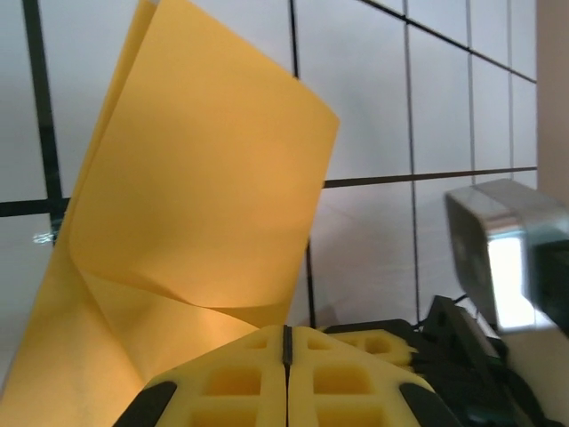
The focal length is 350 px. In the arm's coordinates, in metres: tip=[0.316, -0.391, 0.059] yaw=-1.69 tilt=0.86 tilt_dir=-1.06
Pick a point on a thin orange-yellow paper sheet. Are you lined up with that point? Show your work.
Thin orange-yellow paper sheet: at (176, 257)
Where the gripper would land if it went straight down: (196, 308)
Gap right in the image: about -0.007 m
Gap up in the image: about 0.019 m
Image right, in the arm's axes = (cos(yaw), sin(yaw)) = (cos(-1.69), sin(-1.69)) = (-0.119, -0.993)
Image up, in the arm's axes = (-sin(yaw), cos(yaw)) = (0.993, -0.119)
Move = gap right * image right + gap up * image up = -0.007 * (-0.119, -0.993) + 0.019 * (0.993, -0.119) = (0.020, 0.005) m
New position = tip + move = (0.316, -0.391) + (0.020, 0.005) = (0.336, -0.386) m
Distance to move = sqrt(0.020^2 + 0.005^2) = 0.021 m
Lined up (within 0.02 m)? 0.021 >= 0.02, so no
